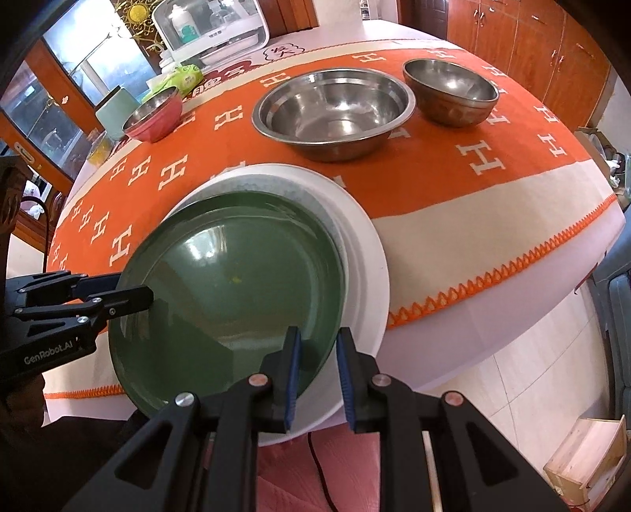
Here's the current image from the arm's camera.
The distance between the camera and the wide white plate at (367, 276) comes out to 14.7 cm.
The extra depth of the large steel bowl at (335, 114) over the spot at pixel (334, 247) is 9.1 cm.
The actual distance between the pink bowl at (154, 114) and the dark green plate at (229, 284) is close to 33.7 cm.
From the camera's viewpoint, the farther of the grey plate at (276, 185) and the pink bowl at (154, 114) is the pink bowl.
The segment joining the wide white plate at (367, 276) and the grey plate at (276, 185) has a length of 9.7 cm.
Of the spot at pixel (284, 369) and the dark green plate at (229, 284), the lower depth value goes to the spot at pixel (284, 369).
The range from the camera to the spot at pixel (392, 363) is 14.4 cm.
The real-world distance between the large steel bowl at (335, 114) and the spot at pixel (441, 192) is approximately 14.7 cm.
